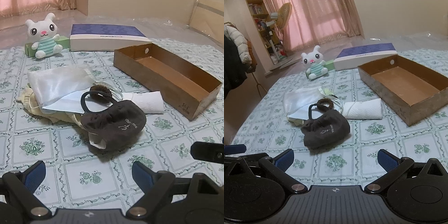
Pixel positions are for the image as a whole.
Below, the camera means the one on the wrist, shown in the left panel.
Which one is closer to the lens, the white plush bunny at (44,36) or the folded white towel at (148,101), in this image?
The folded white towel is nearer the lens.
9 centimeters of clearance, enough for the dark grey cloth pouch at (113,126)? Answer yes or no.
No
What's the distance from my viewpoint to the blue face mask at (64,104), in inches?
Close to 13.6 inches.
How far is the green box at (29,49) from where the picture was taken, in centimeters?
It's about 61.6 centimeters away.
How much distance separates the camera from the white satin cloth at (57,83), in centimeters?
35.4 centimeters, roughly.
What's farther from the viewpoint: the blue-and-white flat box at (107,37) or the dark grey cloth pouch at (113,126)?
The blue-and-white flat box is more distant.
